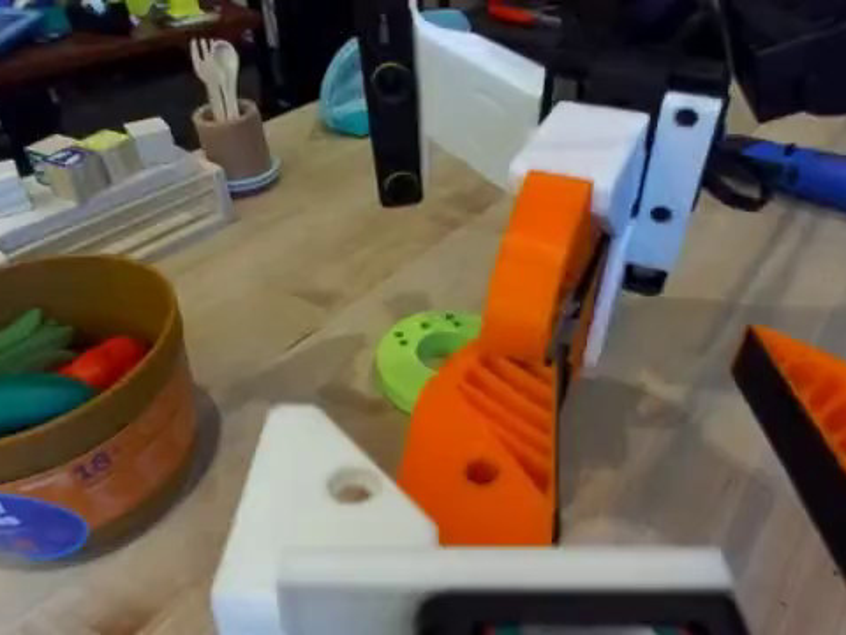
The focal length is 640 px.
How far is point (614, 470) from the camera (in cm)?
35.9
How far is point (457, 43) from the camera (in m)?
0.295
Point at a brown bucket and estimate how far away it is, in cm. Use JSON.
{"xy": [53, 487], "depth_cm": 27.4}
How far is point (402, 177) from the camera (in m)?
0.361
